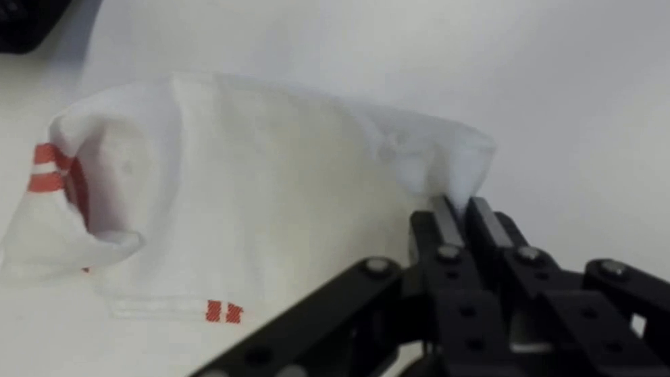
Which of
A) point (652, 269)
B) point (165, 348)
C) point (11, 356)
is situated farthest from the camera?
point (11, 356)

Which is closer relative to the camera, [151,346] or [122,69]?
[122,69]

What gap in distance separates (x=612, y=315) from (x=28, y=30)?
295mm

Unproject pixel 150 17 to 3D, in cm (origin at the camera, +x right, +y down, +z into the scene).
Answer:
(-10.7, -10.0, 29.4)

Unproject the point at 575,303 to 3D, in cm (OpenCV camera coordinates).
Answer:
(4.8, 2.3, 9.6)

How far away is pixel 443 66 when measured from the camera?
25.7 cm

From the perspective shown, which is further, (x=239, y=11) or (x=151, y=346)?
(x=151, y=346)

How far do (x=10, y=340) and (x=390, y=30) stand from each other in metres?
0.35

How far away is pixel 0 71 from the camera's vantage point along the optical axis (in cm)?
32.6

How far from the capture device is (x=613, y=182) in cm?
25.0

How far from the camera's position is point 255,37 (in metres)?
0.28

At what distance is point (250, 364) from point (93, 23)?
0.917 ft

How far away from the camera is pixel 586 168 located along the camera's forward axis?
0.25 meters

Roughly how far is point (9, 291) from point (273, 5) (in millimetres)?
278

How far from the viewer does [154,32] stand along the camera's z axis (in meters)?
0.29

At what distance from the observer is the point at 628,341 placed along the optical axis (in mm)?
84

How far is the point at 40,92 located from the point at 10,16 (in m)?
0.07

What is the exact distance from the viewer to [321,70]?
0.900 ft

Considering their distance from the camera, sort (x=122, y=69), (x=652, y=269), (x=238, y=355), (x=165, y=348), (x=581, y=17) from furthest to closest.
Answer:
1. (x=165, y=348)
2. (x=122, y=69)
3. (x=652, y=269)
4. (x=581, y=17)
5. (x=238, y=355)

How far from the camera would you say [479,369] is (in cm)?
7.8

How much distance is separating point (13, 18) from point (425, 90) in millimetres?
212

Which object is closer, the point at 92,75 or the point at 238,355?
the point at 238,355

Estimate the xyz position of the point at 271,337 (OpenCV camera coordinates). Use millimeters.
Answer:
(-12, 28, 96)
